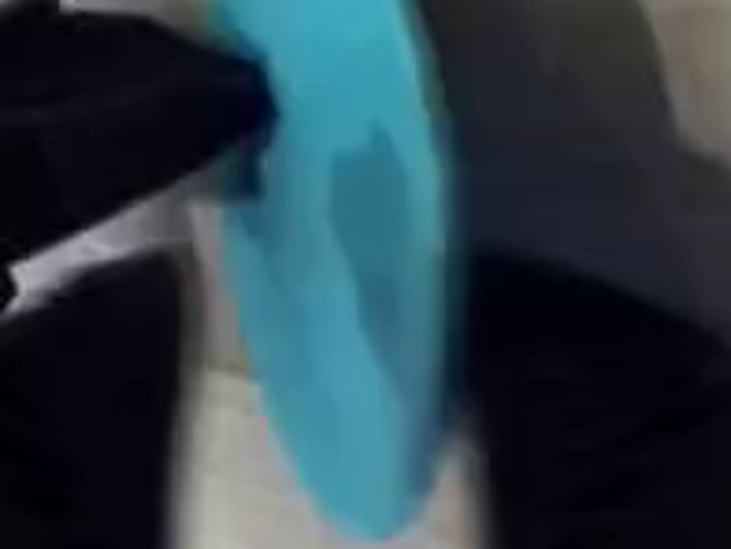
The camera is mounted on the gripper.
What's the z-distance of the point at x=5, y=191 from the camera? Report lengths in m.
Approximately 0.229m.
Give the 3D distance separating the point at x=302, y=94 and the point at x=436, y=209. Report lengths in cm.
It comes to 5.8cm.
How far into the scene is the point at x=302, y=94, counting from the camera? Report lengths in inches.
8.9in, roughly.
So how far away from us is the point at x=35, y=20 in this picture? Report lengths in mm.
It's about 278mm away.
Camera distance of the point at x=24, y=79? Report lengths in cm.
About 24.9cm.
